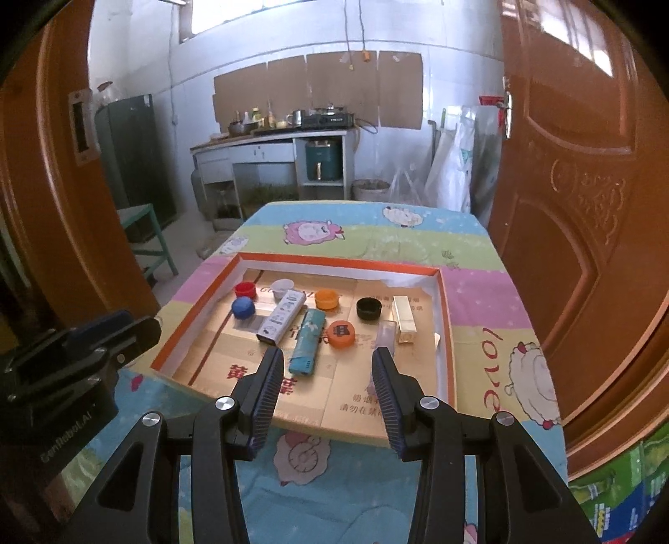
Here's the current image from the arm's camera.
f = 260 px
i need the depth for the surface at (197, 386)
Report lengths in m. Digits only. 0.238
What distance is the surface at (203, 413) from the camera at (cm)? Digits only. 7.0
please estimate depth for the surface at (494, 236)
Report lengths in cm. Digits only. 86.8
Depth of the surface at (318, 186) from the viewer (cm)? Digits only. 172.5
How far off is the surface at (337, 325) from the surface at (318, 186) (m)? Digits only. 1.634
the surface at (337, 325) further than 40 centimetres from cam no
